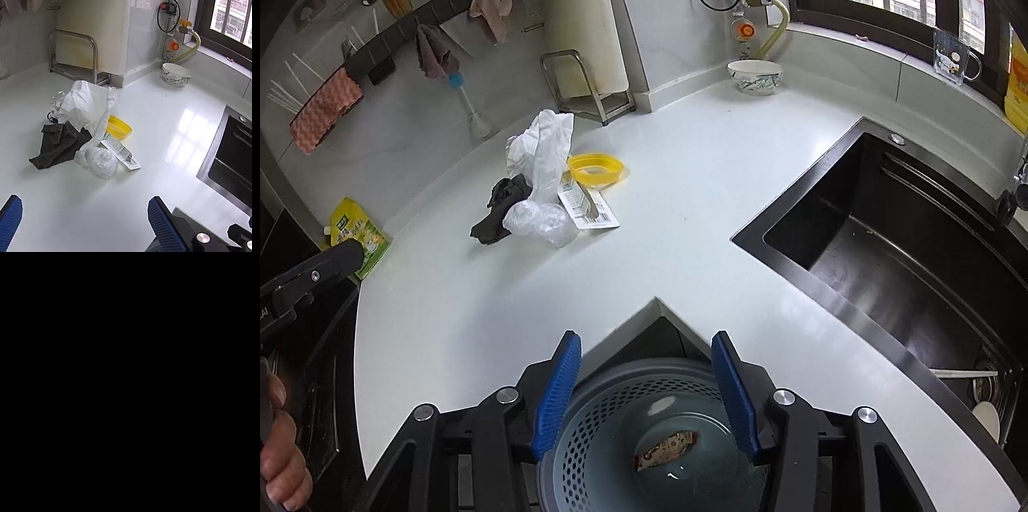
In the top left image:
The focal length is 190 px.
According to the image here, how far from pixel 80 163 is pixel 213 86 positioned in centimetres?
64.9

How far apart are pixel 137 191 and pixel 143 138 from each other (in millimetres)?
149

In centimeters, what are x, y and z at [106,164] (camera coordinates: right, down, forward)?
(-2.9, 5.9, 29.3)

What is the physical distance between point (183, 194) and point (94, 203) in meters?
0.17

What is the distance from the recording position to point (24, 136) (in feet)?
1.27

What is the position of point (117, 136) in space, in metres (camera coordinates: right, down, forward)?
(-0.018, 0.022, 0.407)

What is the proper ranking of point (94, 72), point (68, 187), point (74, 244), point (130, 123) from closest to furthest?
point (74, 244) < point (68, 187) < point (130, 123) < point (94, 72)

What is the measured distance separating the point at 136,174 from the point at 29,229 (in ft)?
0.73

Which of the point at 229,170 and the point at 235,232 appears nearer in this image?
the point at 235,232

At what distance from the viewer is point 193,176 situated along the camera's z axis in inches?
15.33

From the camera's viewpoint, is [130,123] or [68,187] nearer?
[68,187]

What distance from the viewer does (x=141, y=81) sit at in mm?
687

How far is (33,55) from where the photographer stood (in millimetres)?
566

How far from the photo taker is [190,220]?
12.37 inches

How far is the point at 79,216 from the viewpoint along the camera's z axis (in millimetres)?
278

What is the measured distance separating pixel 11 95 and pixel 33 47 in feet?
0.59

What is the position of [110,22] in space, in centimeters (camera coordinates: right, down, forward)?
(-2.8, -27.4, 45.6)

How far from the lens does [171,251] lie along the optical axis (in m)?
0.08

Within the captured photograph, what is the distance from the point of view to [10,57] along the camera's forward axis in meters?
0.49

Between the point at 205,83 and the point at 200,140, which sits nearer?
the point at 200,140

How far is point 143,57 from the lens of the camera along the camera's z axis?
683 millimetres

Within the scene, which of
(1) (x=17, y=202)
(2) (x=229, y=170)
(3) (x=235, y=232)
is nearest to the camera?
(1) (x=17, y=202)

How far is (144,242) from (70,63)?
549mm
